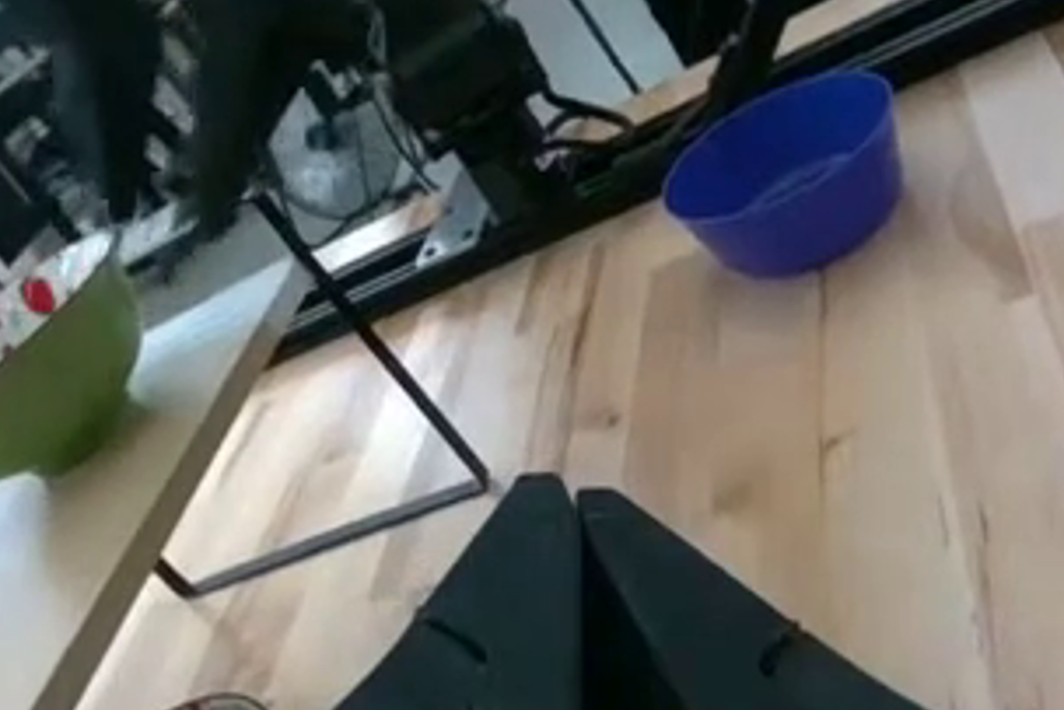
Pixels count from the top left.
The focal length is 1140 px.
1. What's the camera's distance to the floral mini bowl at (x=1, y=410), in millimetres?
Approx. 393 millimetres
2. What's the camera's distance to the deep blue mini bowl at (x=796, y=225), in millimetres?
Approx. 509 millimetres
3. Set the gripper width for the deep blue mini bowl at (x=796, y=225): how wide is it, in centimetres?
Approx. 9.8 centimetres
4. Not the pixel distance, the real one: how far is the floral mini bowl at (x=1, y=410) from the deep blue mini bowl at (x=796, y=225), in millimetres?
Approx. 337 millimetres
